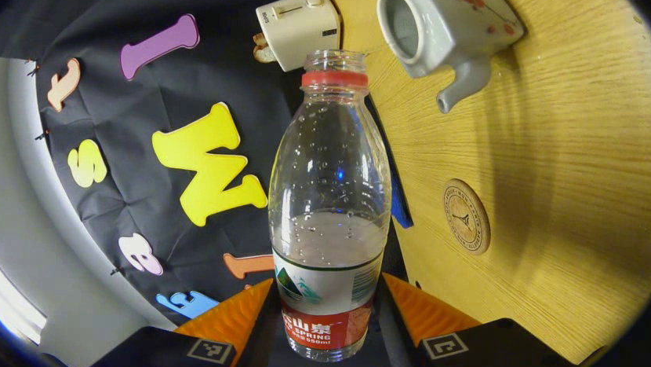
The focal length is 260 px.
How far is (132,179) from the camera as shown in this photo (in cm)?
64.5

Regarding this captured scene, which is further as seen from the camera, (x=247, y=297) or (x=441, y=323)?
(x=247, y=297)

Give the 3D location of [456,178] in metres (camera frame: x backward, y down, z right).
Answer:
(-0.297, -0.006, 0.171)

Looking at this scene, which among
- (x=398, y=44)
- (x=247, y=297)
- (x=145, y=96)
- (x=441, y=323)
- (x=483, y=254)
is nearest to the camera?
(x=441, y=323)

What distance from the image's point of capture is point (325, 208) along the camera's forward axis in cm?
9.6

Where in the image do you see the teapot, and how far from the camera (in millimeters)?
(437, 21), 94 millimeters

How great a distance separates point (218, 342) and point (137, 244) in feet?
3.160

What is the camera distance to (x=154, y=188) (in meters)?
0.648

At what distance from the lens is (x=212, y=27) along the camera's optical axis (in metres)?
0.523

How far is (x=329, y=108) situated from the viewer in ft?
0.328

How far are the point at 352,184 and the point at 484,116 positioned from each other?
0.619 feet

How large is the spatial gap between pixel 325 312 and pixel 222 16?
0.789 metres

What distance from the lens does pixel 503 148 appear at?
7.37 inches

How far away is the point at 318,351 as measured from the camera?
0.118m

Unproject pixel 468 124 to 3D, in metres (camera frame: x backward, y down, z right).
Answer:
(-0.230, -0.070, 0.153)

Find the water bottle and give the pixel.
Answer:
(329,203)

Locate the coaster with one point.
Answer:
(465, 216)

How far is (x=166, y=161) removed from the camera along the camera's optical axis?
2.010 feet

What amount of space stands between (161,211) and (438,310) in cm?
81.3

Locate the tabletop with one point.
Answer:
(573, 163)

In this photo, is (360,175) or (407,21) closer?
(360,175)
